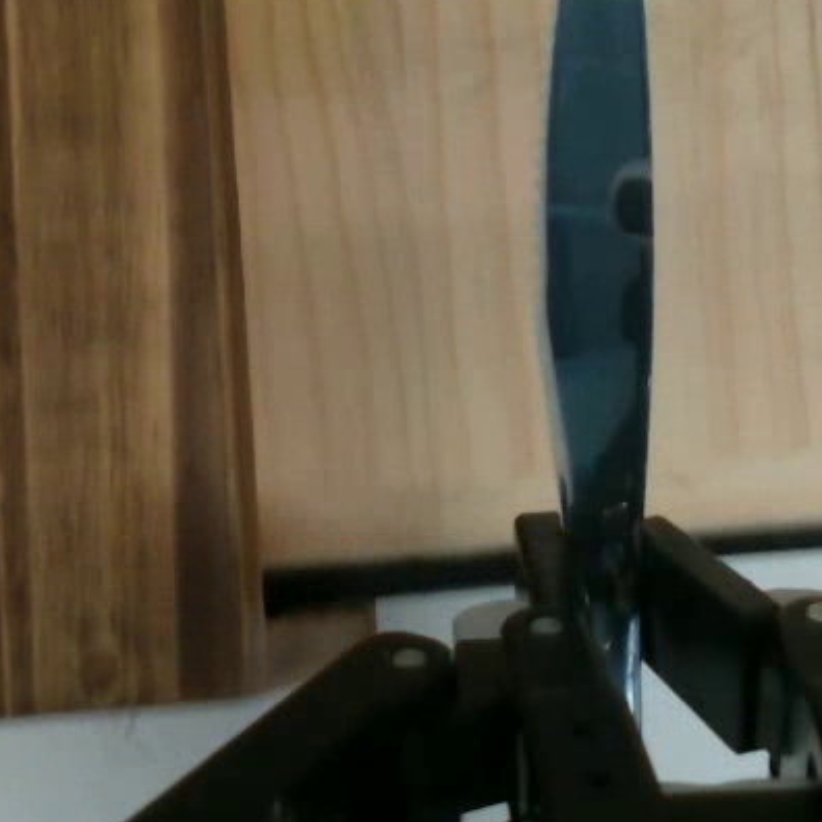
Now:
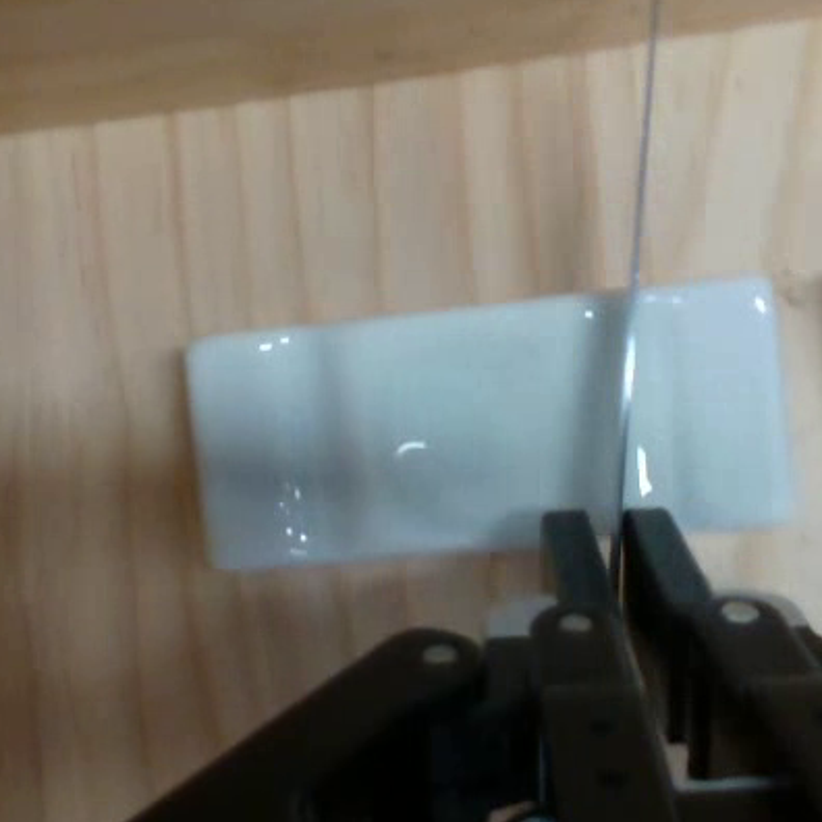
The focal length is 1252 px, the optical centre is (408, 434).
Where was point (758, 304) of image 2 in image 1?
out of view
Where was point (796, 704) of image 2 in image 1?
on the gripper
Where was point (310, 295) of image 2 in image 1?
out of view
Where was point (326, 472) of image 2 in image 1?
out of view
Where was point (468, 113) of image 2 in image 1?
out of view
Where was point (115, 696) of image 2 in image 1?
[258, 64]
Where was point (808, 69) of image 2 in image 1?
out of view
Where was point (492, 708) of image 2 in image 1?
moved
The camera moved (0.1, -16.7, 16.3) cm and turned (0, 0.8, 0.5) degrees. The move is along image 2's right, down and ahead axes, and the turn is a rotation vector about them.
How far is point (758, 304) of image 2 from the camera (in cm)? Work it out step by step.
Same point in image 1: out of view, so can't triangulate
Estimated depth ≈ 21.2 cm
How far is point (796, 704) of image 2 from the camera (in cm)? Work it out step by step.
Same point in image 1: it moves with the camera, so can't triangulate
Estimated depth ≈ 12.1 cm
